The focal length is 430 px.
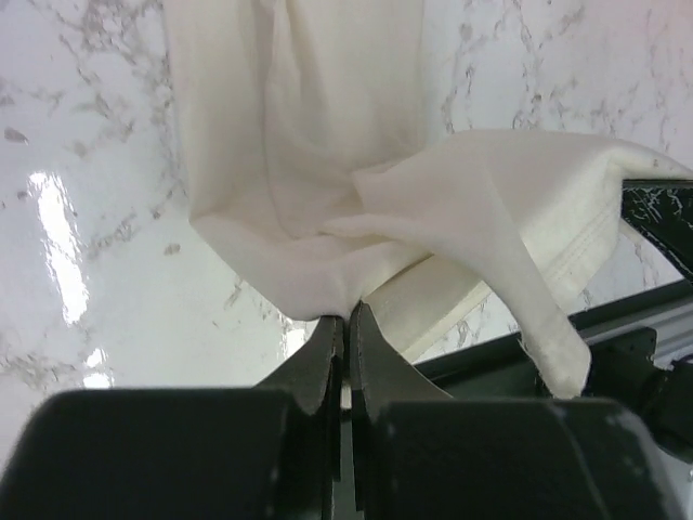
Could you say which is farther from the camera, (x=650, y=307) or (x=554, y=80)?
(x=650, y=307)

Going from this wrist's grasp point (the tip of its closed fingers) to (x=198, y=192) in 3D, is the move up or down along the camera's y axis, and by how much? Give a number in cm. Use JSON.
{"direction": "up", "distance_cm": 6.4}

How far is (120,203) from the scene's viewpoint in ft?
0.871

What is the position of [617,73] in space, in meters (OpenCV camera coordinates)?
(0.269, -0.192, 0.426)

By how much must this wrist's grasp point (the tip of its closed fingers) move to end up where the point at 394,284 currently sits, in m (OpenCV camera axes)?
(0.017, -0.011, 0.003)

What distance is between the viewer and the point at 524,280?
15.1cm

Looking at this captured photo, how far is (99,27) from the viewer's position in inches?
9.56

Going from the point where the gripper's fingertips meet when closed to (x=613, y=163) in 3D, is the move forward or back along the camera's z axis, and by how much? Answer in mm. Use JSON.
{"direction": "forward", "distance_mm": 28}

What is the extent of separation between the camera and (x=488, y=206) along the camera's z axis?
0.153 meters

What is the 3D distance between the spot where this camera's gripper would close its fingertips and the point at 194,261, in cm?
17.9

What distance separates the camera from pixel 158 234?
0.278 meters

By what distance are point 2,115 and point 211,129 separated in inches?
4.35

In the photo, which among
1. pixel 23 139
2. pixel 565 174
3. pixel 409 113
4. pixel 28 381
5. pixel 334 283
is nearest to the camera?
pixel 334 283

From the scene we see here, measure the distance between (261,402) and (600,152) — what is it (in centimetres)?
18.9

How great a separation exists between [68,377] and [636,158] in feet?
1.113

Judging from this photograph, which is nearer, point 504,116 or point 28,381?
point 28,381

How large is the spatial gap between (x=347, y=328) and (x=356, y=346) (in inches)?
0.77

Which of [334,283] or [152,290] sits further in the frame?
[152,290]

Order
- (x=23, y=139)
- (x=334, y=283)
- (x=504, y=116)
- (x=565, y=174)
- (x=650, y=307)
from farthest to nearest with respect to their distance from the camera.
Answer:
(x=650, y=307) > (x=504, y=116) > (x=23, y=139) > (x=565, y=174) > (x=334, y=283)

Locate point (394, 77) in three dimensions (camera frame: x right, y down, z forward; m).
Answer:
(0.032, -0.141, 0.323)

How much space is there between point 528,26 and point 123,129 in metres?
0.339

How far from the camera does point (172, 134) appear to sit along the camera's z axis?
0.270 meters

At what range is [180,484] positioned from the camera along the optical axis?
3.0 centimetres

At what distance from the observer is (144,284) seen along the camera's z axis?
0.281 m

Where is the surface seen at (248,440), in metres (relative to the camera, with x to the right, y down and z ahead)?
(-0.008, 0.013, 0.032)

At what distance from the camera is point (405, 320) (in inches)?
5.91

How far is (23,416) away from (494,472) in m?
0.333
